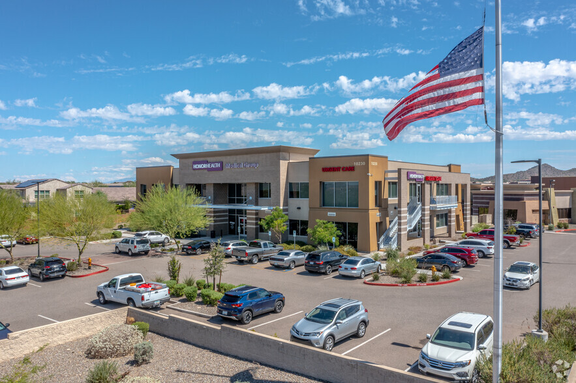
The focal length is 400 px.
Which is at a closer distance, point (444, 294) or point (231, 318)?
point (231, 318)

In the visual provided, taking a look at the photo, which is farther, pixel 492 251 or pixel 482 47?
pixel 492 251

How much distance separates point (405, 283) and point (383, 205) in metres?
14.2

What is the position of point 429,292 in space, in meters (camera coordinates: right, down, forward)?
(8.26, 5.88, 23.23)

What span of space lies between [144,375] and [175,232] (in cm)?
2523

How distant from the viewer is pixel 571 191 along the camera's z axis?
7100cm

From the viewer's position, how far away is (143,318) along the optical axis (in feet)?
63.1

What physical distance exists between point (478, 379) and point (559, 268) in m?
23.7

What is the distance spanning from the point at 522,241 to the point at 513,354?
120ft

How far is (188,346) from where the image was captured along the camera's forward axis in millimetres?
16703

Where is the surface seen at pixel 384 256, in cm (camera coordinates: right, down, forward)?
(813, 552, 3356)

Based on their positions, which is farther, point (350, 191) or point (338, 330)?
point (350, 191)

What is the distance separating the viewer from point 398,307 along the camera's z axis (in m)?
20.2

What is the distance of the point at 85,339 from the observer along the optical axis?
18.2 metres

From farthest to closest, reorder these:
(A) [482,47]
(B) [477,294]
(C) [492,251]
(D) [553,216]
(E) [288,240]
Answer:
(D) [553,216]
(E) [288,240]
(C) [492,251]
(B) [477,294]
(A) [482,47]

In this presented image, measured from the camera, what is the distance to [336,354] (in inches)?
513

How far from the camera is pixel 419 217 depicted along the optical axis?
40.7 m

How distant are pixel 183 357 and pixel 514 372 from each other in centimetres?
1123

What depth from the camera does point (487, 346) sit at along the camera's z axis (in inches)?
513

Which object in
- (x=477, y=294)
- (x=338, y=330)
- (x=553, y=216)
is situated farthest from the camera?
(x=553, y=216)

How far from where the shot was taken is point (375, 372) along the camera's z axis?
37.9 ft

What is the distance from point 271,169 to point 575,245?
33461 mm

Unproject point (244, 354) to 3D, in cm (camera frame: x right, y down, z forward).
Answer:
(-165, 616, 1502)
